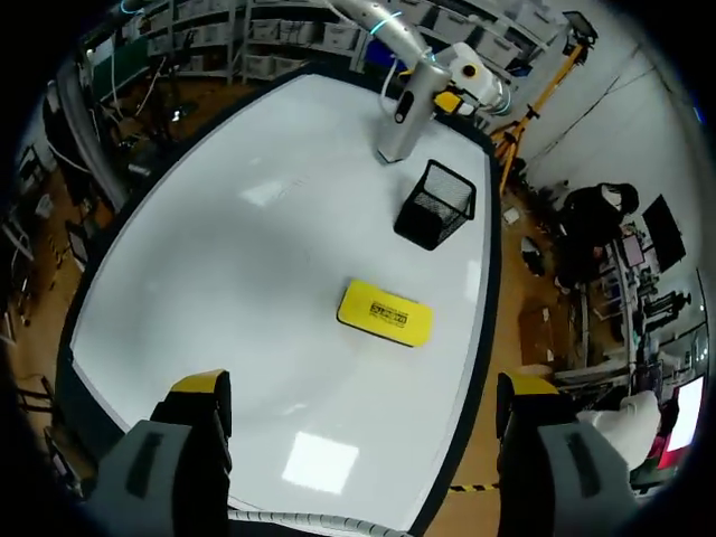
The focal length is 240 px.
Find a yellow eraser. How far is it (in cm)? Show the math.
Pixel: (398, 319)
Opposite edges: (343, 298), (429, 331)
Size in pixels = √((429 − 343)² + (331 − 298)²) = 92 px
Real size ≈ 11.1 cm
Distance from the camera = focal length × real size / size in pixels = 240 × 11.1 / 92 = 29.0 cm
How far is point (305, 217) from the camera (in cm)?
31.6
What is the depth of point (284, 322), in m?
0.257
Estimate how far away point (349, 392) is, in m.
0.246
